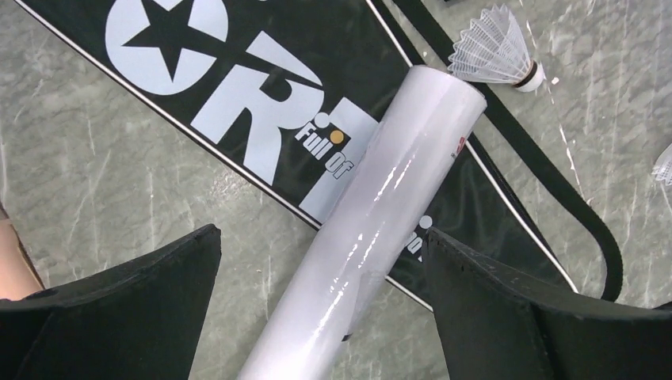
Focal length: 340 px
To bring the white tube to the black bag @ x=238, y=87, should the robot move it toward the left or the right side of the image? Return JSON. -> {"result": "left"}
To get the white tube to the black bag @ x=238, y=87, which way does it have to go in the frame: down or up? Return JSON. -> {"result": "up"}
